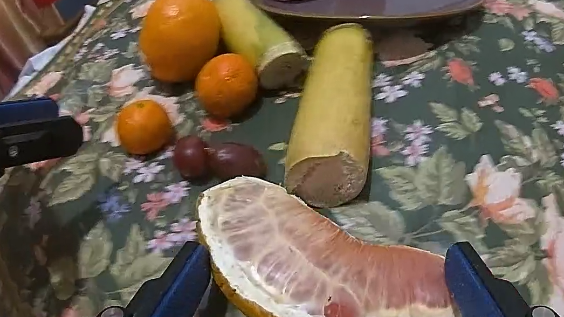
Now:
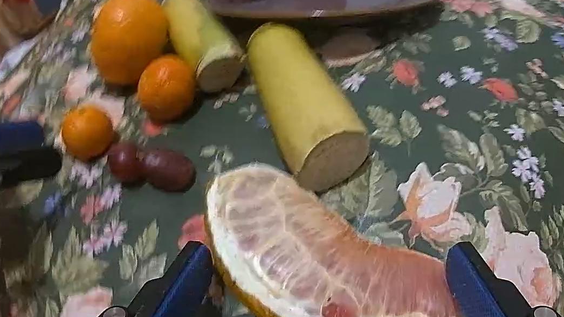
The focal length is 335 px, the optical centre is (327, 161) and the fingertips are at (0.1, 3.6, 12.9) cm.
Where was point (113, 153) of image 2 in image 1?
[178, 149]
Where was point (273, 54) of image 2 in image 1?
[338, 51]
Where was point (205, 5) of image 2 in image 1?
[255, 5]
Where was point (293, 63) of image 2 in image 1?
[350, 63]
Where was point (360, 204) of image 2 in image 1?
[433, 193]
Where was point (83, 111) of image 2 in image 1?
[142, 105]
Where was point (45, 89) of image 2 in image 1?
[88, 86]
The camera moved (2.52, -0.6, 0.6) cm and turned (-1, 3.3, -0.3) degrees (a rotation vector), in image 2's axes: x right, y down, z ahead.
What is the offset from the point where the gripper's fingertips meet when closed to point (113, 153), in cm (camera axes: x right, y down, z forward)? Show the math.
In image 1: (178, 149)
Lens distortion: too large to triangulate
Estimated depth ≈ 14.2 cm
Right of the camera ≈ -10.6 cm
Down from the camera ≈ -0.4 cm
Offset = (right, down, depth) - fingertips = (-10.6, -0.4, 14.2) - (0.1, 3.6, 12.9) = (-10.7, -4.0, 1.3) cm
Between the fingers? no
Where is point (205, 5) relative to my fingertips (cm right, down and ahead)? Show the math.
In image 1: (255, 5)
Lens distortion: too large to triangulate
Estimated depth ≈ 21.9 cm
Right of the camera ≈ -9.1 cm
Down from the camera ≈ -11.7 cm
Offset = (right, down, depth) - fingertips = (-9.1, -11.7, 21.9) - (0.1, 3.6, 12.9) = (-9.2, -15.3, 9.0) cm
Between the fingers? no
